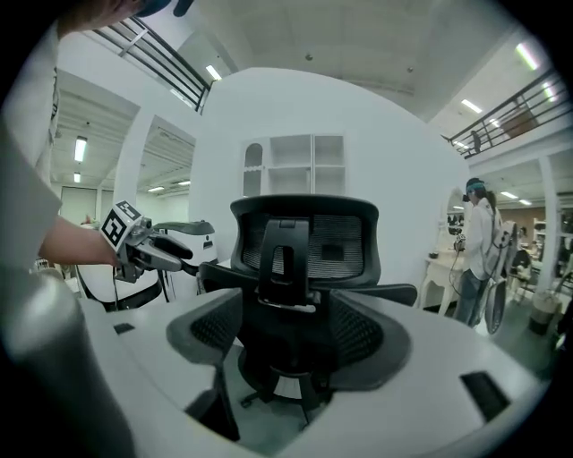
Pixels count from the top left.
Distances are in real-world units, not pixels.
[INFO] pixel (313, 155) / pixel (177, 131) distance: 1.98 m
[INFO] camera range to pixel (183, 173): 3.34 m
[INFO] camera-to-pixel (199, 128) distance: 1.68 m
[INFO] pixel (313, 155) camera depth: 1.11 m
